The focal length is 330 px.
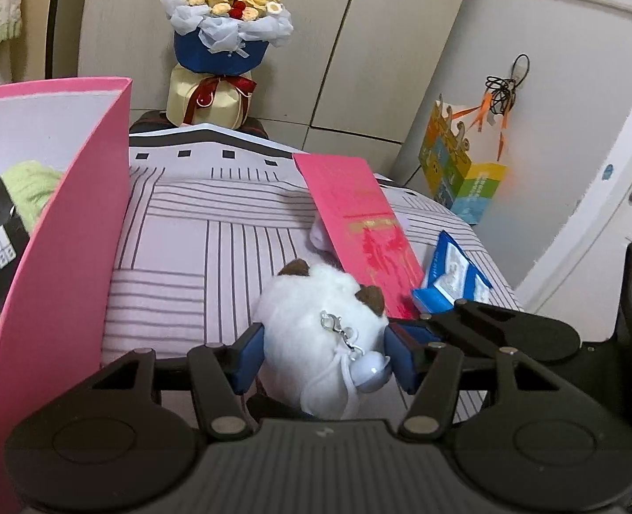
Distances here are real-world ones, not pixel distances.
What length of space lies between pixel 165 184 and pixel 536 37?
85.1cm

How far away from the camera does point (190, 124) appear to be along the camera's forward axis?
2.054ft

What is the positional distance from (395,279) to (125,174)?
241 mm

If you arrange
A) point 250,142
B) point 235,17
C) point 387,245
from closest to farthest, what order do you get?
point 387,245 → point 250,142 → point 235,17

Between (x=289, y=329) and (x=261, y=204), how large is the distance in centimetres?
19.6

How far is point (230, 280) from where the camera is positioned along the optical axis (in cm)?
23.5

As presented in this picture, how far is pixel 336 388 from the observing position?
13.0 centimetres

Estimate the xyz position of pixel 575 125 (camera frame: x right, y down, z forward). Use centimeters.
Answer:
(51.8, -26.1, 46.5)

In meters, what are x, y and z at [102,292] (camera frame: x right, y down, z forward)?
(-0.132, 0.022, 0.171)

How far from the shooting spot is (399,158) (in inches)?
43.31

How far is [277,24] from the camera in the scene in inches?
20.04

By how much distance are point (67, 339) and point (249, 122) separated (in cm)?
78.0

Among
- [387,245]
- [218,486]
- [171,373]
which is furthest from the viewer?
[387,245]

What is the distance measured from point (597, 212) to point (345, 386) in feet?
2.248

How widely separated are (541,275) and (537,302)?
104 mm

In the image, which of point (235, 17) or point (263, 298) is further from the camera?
point (235, 17)

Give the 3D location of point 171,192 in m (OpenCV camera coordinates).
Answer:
(-0.136, -0.060, 0.284)

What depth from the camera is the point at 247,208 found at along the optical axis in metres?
0.304

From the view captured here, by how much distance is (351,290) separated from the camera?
6.42 inches

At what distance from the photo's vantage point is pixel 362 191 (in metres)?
0.288

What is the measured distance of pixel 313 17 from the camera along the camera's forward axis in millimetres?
701

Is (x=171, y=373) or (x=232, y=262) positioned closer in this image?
(x=171, y=373)

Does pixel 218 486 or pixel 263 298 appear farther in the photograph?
pixel 263 298
